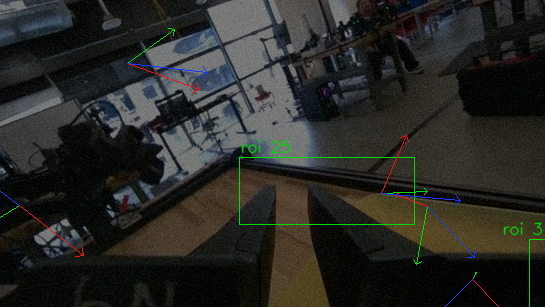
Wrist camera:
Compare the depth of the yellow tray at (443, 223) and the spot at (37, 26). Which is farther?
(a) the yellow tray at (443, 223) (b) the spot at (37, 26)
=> b
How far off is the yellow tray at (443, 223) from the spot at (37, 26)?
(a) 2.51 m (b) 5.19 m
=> b
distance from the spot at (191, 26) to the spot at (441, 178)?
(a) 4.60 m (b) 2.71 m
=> a
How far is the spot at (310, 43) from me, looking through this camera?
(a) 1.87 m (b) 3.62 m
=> b
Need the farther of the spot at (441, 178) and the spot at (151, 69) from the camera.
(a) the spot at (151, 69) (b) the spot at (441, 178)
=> a
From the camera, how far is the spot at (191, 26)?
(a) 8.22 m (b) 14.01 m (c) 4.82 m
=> c
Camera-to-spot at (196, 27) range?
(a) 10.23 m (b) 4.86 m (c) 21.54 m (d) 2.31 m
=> b
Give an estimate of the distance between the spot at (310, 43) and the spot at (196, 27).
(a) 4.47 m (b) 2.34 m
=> b
